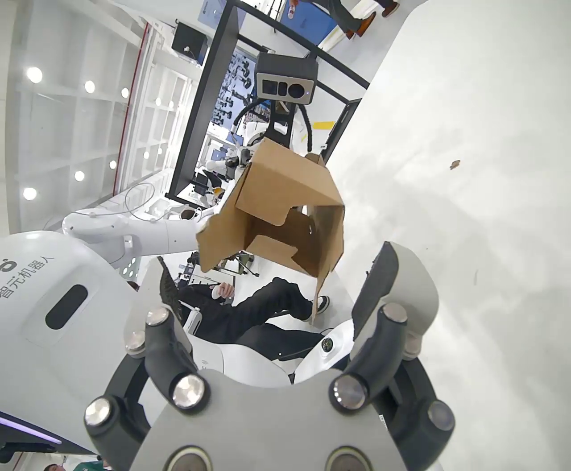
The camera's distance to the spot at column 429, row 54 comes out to 0.379m.
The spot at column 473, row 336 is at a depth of 0.193m.
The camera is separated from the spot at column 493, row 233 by 0.205m.
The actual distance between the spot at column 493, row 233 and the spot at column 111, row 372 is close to 0.480m.
